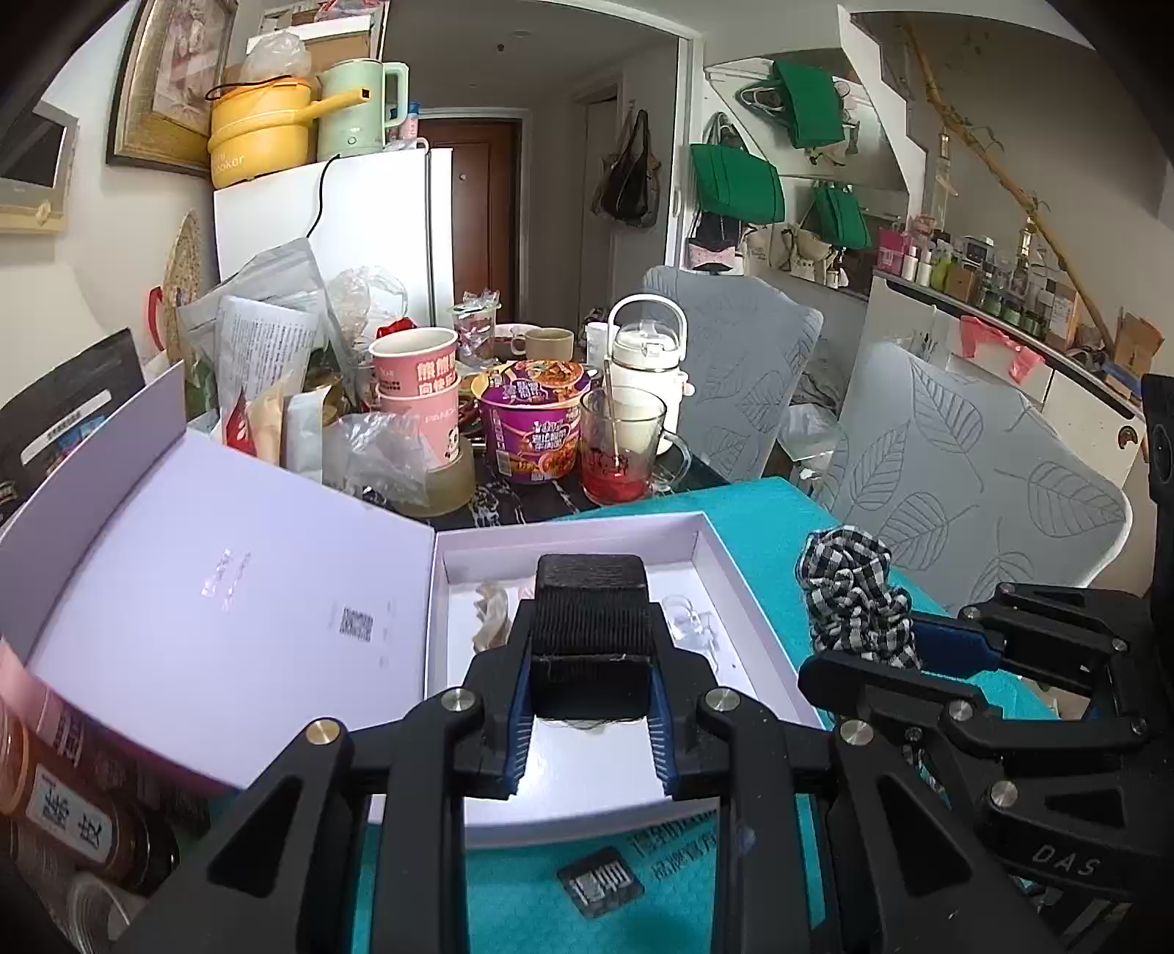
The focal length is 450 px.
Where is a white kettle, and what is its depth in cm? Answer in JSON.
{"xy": [646, 352], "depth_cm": 45.6}
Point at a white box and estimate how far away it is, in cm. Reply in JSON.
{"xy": [238, 594], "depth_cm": 17.9}
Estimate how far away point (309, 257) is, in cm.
36.4
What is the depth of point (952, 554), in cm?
39.5
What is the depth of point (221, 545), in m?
0.190
